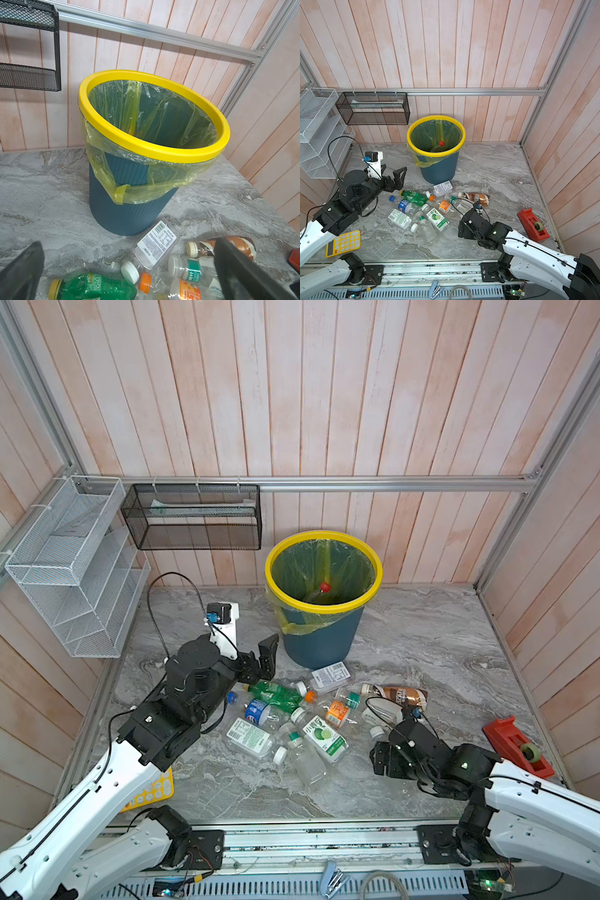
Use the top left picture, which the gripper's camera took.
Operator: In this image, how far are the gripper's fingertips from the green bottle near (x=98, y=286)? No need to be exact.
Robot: 304 mm
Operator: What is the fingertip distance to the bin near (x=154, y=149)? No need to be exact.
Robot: 137 mm
